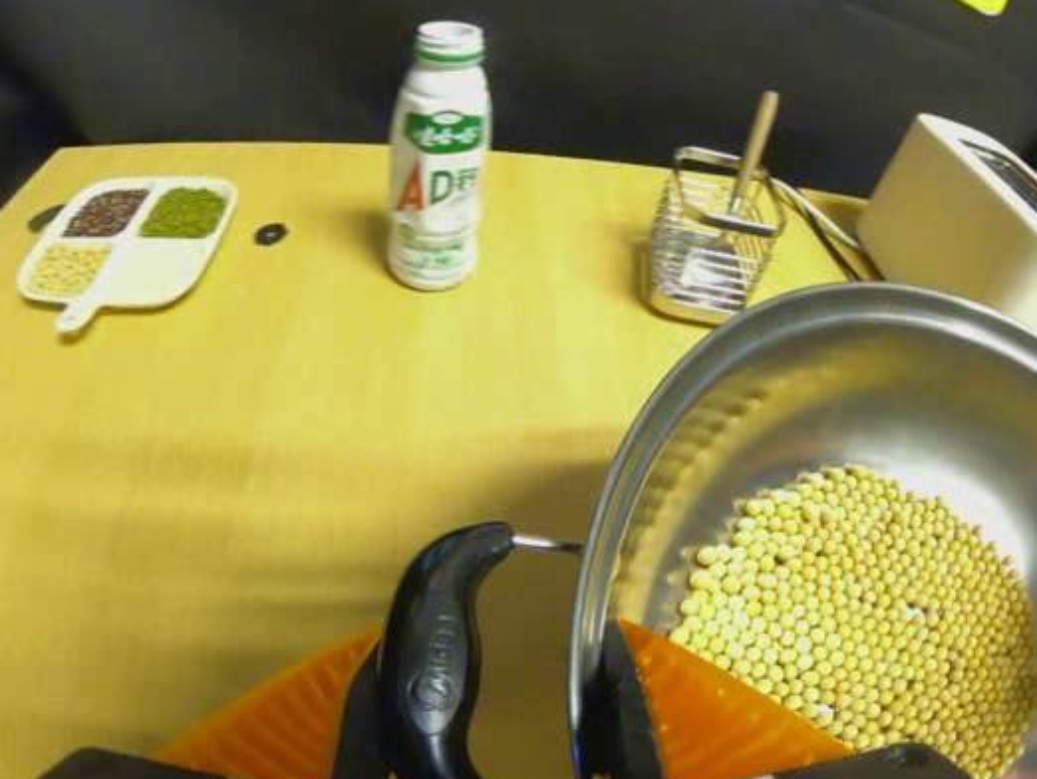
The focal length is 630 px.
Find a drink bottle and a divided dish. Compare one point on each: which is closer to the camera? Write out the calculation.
Drink bottle: at (438, 165), depth ≈ 38.1 cm
Divided dish: at (126, 239), depth ≈ 43.4 cm
Comparison: 38.1 < 43.4
Closer: drink bottle
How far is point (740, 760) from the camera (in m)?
0.075
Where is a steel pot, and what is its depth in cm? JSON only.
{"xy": [912, 410], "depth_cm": 22.7}
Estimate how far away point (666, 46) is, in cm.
61.1
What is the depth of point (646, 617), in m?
0.178
